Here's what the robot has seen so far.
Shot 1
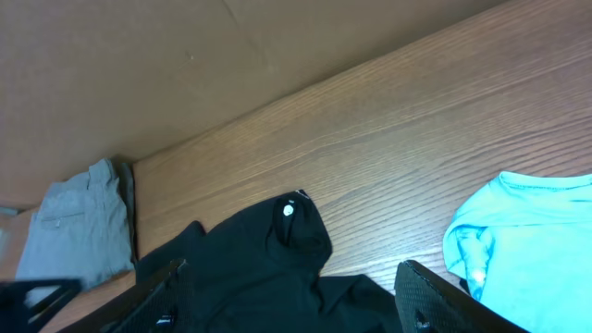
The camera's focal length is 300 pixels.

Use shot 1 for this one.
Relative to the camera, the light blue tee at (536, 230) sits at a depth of 0.385 m.
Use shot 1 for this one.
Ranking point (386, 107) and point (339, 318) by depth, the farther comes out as point (386, 107).
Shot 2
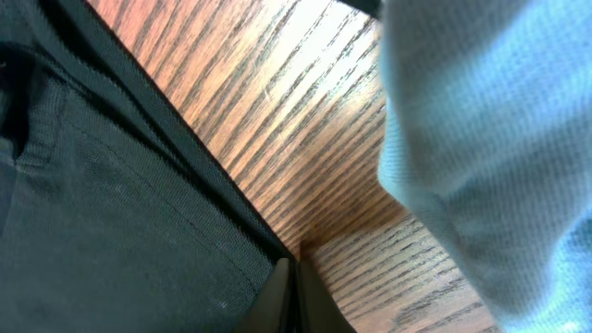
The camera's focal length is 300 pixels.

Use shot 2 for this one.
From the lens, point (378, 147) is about 0.083 m away.
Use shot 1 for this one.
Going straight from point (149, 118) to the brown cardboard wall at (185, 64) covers 0.173 m.
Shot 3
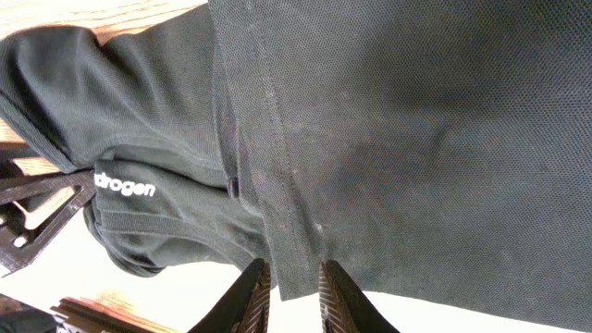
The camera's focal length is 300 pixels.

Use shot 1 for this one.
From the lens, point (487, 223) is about 0.404 m away.
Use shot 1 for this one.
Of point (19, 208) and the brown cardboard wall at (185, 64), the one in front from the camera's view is the brown cardboard wall at (185, 64).
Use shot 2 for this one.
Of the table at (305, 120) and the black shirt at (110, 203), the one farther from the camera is the black shirt.
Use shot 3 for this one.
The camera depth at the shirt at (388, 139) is 0.145 m.
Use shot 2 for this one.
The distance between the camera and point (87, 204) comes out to 0.129 m.
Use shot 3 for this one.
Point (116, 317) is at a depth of 0.392 m.
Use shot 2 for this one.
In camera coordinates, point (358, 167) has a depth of 0.088 m.
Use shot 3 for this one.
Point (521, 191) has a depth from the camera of 0.134 m.
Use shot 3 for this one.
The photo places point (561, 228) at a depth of 0.134 m.
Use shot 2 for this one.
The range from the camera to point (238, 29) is 0.083 m.
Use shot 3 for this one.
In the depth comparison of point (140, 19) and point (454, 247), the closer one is point (454, 247).
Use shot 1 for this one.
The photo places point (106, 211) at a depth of 0.639 m.
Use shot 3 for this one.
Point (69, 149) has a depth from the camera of 0.221 m.
